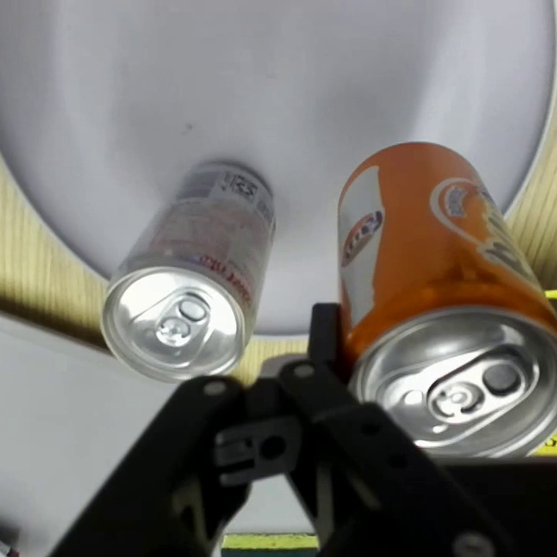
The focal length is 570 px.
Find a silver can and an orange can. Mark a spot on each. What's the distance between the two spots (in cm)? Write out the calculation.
Silver can: pixel (181, 306), depth ≈ 20.2 cm
Orange can: pixel (452, 335), depth ≈ 12.7 cm
Offset across the image ≈ 8.1 cm
Depth offset = 20.2 − 12.7 = 7.5 cm
Distance = √(offset across the image² + depth offset²) = √(8.1² + 7.5²) = 11.0 cm
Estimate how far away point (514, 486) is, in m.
0.092
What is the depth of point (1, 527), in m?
0.407
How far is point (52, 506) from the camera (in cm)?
39.8
